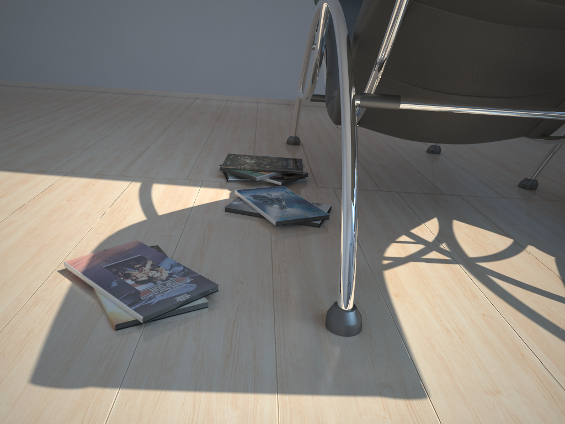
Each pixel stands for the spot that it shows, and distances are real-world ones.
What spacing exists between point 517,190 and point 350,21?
982 millimetres

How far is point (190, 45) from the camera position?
3.86 m

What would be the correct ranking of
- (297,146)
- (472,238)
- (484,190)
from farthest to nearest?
(297,146) > (484,190) > (472,238)

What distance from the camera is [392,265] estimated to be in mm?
1273

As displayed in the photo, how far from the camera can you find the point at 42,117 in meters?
2.80

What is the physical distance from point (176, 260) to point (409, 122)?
2.56 feet

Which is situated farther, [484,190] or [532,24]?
[484,190]

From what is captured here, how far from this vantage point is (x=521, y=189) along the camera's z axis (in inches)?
81.6

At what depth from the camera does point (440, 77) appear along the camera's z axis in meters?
1.23

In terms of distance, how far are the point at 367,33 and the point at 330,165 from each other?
1.12 m

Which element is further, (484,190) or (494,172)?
(494,172)

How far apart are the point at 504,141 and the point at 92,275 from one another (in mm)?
2831

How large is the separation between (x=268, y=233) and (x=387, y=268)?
0.36 m

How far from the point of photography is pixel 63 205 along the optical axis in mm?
1507

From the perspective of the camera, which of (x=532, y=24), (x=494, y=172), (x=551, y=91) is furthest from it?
(x=494, y=172)

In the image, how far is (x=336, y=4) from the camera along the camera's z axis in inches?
51.0

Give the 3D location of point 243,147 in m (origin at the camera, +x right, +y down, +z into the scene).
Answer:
(-0.19, -0.32, 2.45)

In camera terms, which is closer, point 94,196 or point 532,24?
point 532,24

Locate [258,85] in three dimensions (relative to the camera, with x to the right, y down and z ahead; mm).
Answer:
(-195, -1031, 3985)

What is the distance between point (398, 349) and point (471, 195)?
1.18 meters

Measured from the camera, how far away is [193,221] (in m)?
1.46

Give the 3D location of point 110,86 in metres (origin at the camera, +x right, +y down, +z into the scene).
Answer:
(-1.39, -1.01, 3.95)

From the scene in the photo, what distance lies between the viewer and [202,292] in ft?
3.34
